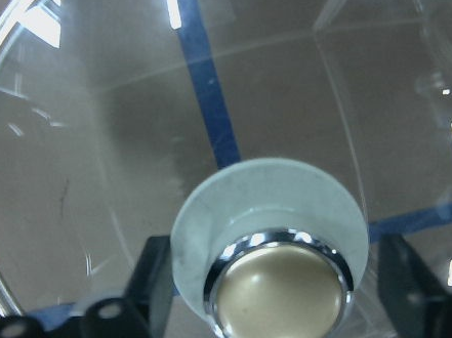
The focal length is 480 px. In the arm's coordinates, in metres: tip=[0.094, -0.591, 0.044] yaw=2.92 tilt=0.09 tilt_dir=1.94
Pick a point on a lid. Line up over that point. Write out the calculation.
Lid: pixel (211, 33)
Going straight down, the gripper lands at: (276, 256)
Offset right in the image ≈ -0.020 m
Offset up in the image ≈ 0.070 m
Image right, in the arm's axes = (cos(yaw), sin(yaw)) = (cos(2.92), sin(2.92)) = (-0.976, 0.220)
Image up, in the arm's axes = (-sin(yaw), cos(yaw)) = (-0.220, -0.976)
Move = offset right * image right + offset up * image up = -0.020 * (-0.976, 0.220) + 0.070 * (-0.220, -0.976) = (0.004, -0.073) m
Goal = tip + move = (0.094, -0.591) + (0.004, -0.073) = (0.098, -0.664) m
Distance to move = sqrt(0.004^2 + (-0.073)^2) = 0.073 m
Lined up before the move (within 0.02 m)? 0.073 >= 0.02, so no
